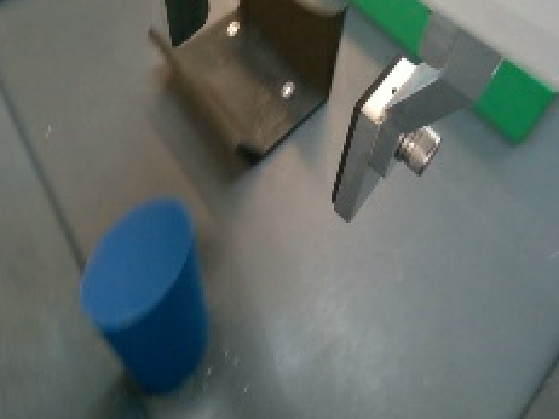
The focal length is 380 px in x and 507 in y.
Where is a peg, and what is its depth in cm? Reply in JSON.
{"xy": [143, 294], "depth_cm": 15.5}
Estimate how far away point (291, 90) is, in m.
0.33
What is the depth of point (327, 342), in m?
0.24
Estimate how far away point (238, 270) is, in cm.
26.6
